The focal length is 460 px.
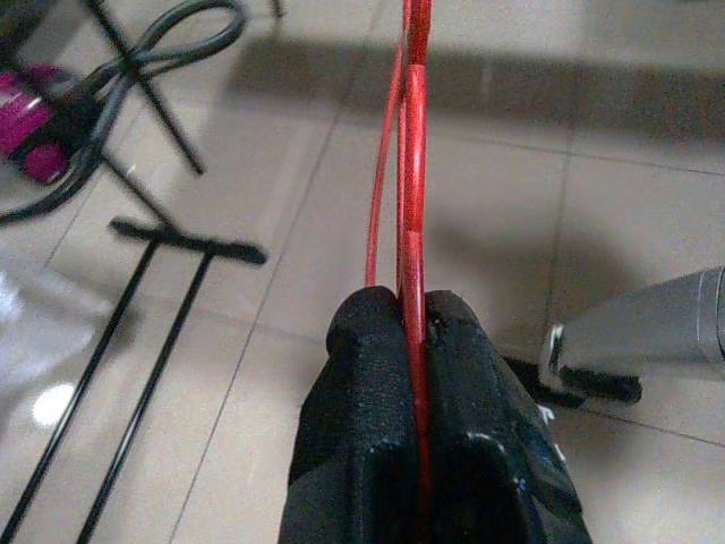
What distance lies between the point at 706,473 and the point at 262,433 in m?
0.76

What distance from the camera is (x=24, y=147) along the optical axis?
3.406 feet

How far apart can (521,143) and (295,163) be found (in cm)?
52.3

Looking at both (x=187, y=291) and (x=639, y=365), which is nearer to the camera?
(x=639, y=365)

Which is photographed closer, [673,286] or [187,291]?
[673,286]

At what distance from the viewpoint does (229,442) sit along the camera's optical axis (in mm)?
839

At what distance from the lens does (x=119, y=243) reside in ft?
3.35

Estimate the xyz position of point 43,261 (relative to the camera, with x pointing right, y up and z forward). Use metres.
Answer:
(-0.730, 0.032, 1.025)

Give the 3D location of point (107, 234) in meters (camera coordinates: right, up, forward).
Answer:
(-0.592, 0.094, 1.036)

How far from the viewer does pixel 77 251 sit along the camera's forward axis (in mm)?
1024

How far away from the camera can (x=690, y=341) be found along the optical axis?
0.44 metres

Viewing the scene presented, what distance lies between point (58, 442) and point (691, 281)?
3.413 ft

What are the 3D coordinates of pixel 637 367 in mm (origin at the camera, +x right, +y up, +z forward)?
(317, -109, 537)

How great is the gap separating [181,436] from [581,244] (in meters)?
0.87

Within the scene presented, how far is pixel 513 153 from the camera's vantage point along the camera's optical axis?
103.5 cm

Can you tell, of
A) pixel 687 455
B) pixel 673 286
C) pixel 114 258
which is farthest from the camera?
pixel 114 258

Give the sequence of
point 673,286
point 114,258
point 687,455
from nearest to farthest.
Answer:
1. point 673,286
2. point 687,455
3. point 114,258

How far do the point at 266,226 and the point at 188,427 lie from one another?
1.431 feet

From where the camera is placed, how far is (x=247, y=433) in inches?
33.20

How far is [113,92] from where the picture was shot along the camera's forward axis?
116.8 cm

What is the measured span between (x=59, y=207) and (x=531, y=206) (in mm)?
1093

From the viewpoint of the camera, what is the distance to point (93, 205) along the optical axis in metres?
1.08

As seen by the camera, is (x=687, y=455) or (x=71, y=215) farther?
(x=71, y=215)
